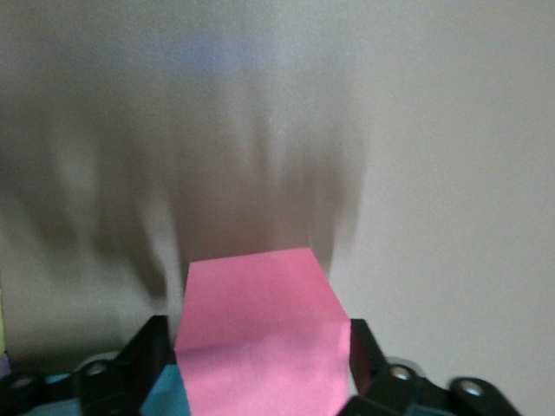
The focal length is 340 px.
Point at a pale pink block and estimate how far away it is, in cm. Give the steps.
Position in the image: (264, 334)
Edges: (179, 331), (349, 331)
Size in pixels = 349 - 179 = 170 px
True size ≈ 5.8 cm
Depth = focal length * true size / size in pixels = 340 * 5.8 / 170 = 11.6 cm
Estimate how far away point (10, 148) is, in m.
0.131
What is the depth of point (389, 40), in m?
0.141
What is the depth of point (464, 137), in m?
0.162
